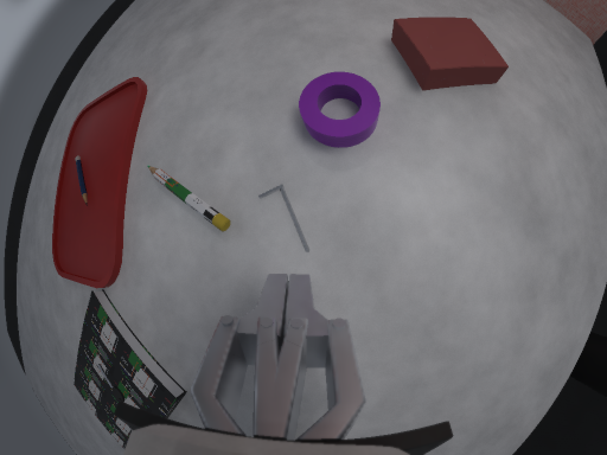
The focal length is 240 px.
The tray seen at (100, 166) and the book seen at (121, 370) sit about 243 millimeters from each other.
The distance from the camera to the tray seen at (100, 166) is 223 millimeters.
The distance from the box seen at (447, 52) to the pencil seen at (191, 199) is 240 millimeters.
